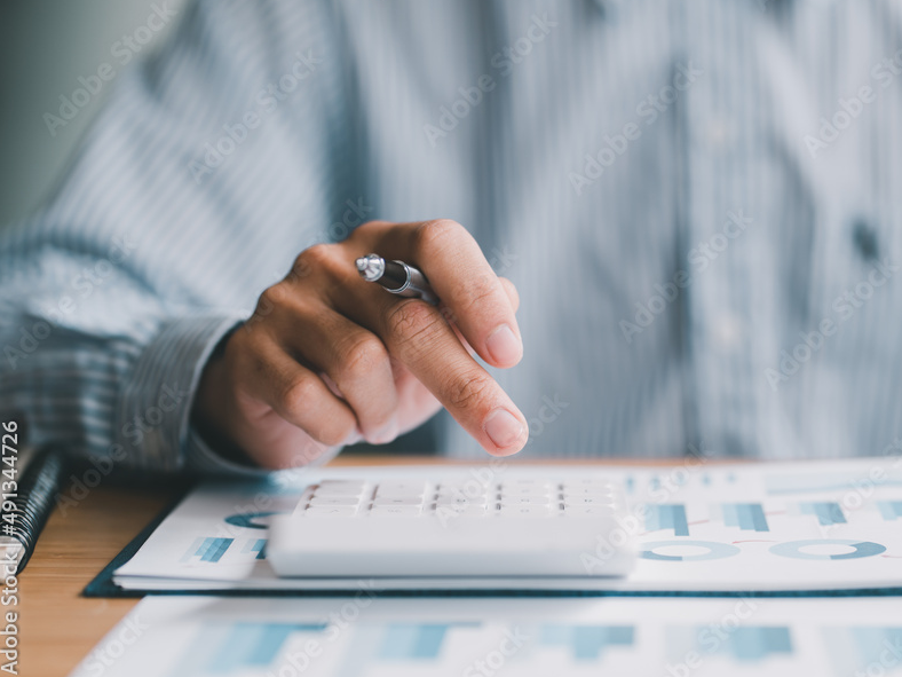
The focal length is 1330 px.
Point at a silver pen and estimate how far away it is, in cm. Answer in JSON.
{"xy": [396, 277], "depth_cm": 44.3}
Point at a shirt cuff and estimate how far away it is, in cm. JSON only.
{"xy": [172, 396], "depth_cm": 50.9}
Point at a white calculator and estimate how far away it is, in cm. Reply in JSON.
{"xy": [456, 529], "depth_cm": 38.8}
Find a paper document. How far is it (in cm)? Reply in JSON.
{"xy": [685, 532], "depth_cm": 42.7}
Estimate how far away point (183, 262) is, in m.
0.691
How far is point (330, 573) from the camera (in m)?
0.391
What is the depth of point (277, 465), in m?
0.504
